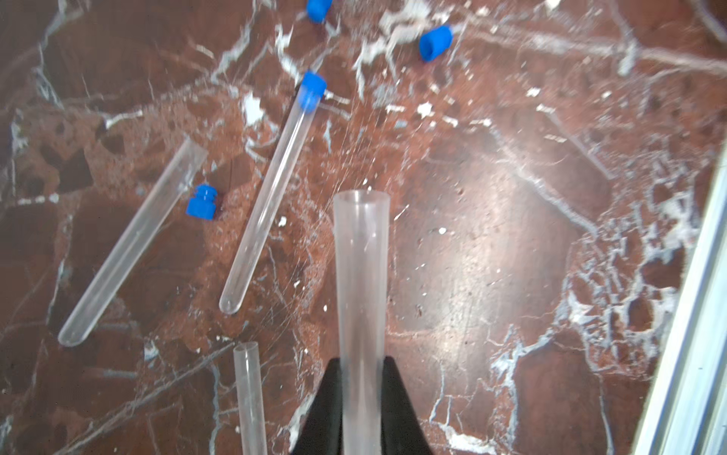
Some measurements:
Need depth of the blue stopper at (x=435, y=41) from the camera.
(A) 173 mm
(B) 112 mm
A
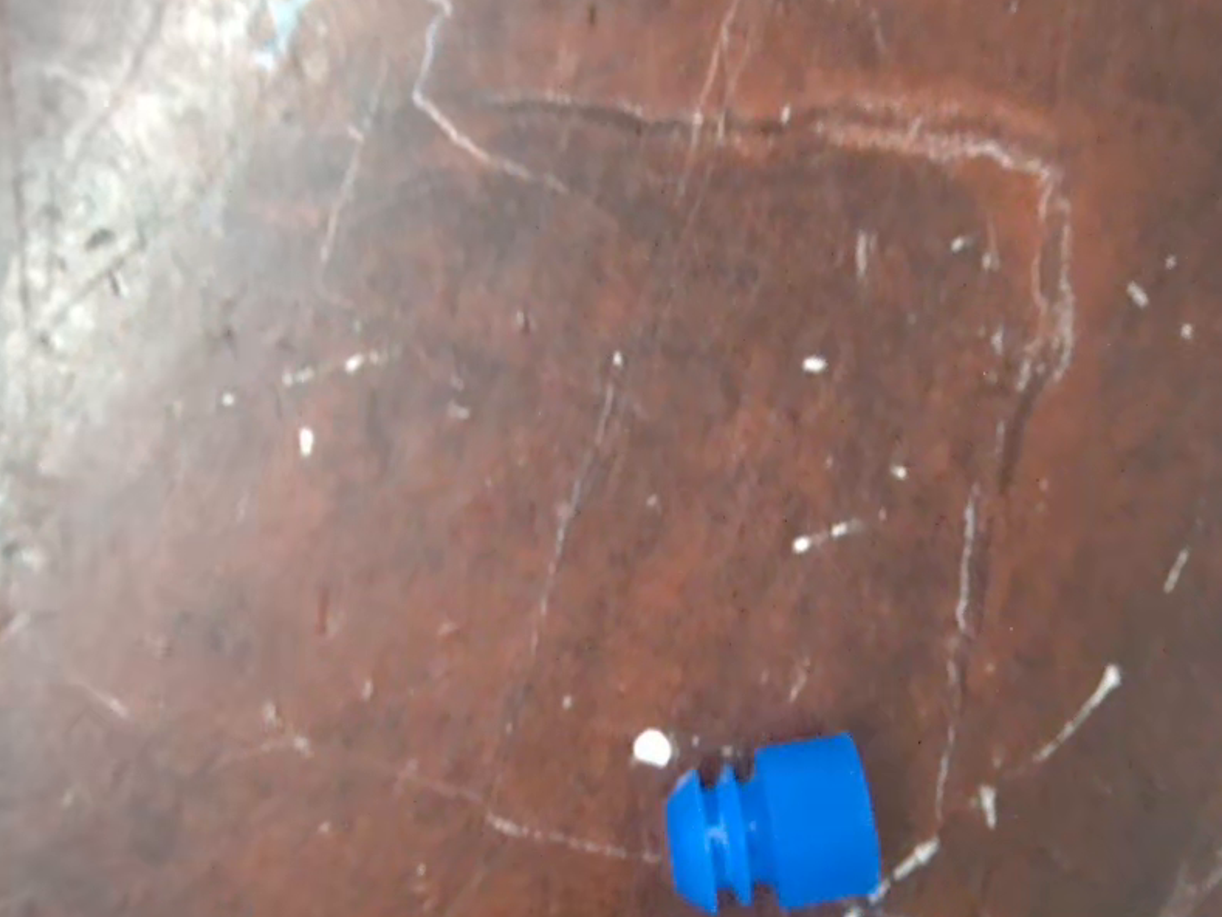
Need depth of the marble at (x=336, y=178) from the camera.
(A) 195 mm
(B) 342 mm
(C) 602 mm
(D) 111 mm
D
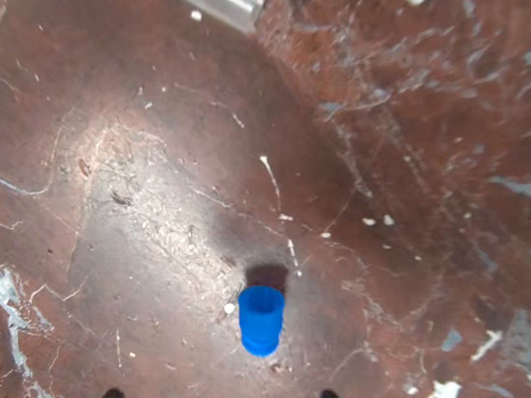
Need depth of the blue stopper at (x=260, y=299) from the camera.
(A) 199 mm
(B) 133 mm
B
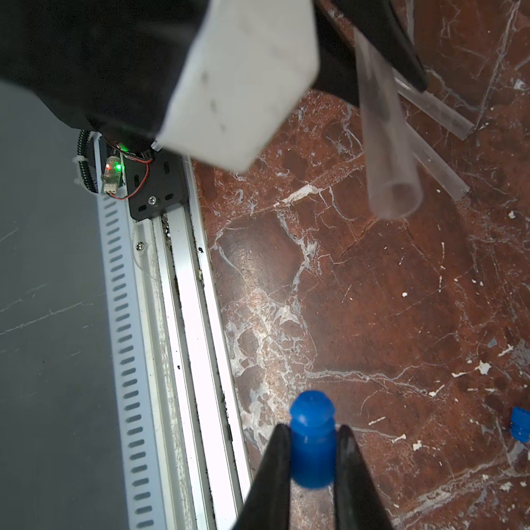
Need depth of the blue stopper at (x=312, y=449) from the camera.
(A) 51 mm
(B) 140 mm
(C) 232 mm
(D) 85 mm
D
